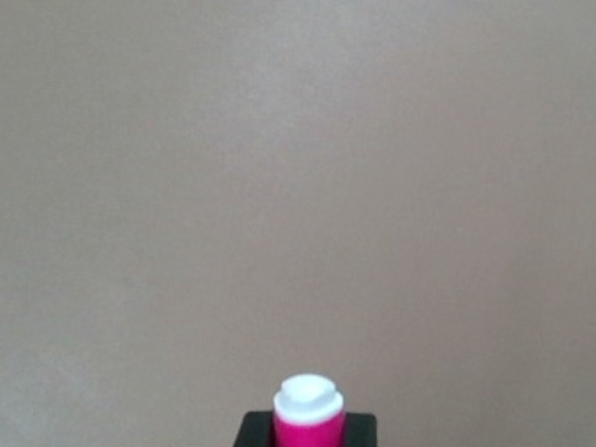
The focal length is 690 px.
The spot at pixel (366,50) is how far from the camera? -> It's roughly 41 cm from the lens.
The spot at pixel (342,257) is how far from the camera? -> It's roughly 35 cm from the lens.
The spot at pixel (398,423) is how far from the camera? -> It's roughly 33 cm from the lens.
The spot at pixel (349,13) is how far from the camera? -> It's roughly 42 cm from the lens.
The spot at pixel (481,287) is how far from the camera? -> It's roughly 36 cm from the lens.
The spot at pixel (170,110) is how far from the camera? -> It's roughly 37 cm from the lens.
